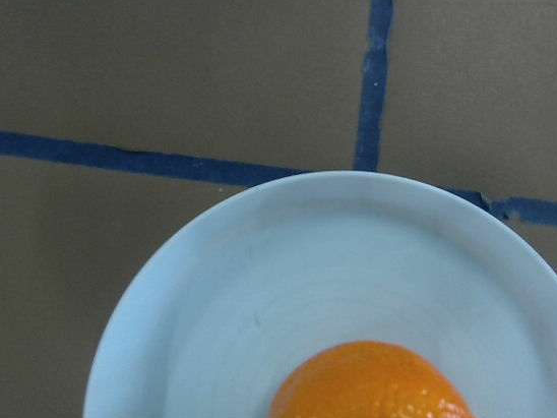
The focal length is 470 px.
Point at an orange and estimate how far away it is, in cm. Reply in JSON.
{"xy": [360, 387], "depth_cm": 14.8}
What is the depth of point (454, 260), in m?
0.181
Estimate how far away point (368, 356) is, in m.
0.164
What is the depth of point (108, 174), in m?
0.194
